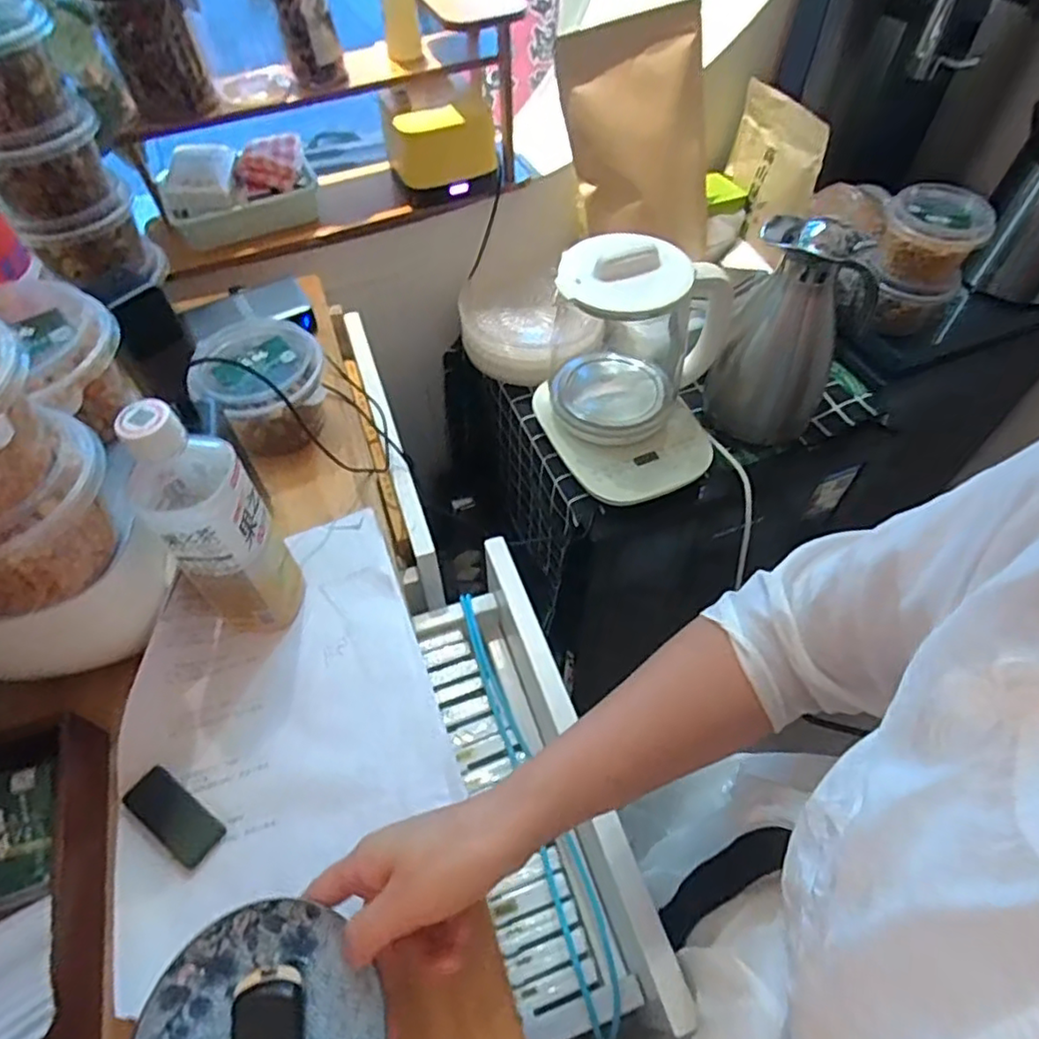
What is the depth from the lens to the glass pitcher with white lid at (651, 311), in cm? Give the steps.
Opposite edges: (556, 310), (731, 310)
Real size across the view ≈ 19.6 cm
Size in the image = 731 - 556 = 175 px
Focal length ≈ 640 px
Distance = focal length * real size / size in the image = 640 * 19.6 / 175 = 71.7 cm
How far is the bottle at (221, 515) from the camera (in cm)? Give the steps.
Opposite edges: (126, 407), (292, 622)
Real size across the view ≈ 18.2 cm
Size in the image = sqrt((292 - 126)^2 + (622 - 407)^2) = 272 px
Distance = focal length * real size / size in the image = 640 * 18.2 / 272 = 42.8 cm
